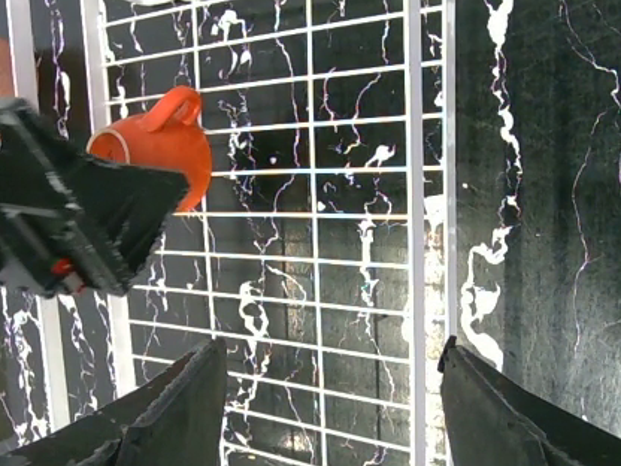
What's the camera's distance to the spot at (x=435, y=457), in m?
0.359 m
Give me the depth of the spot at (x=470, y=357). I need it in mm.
124 mm
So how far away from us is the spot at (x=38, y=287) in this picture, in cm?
28.1 cm
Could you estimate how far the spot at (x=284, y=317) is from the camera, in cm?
41.5 cm
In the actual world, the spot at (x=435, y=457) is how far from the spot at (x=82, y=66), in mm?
414 mm
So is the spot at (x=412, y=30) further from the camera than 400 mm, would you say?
No
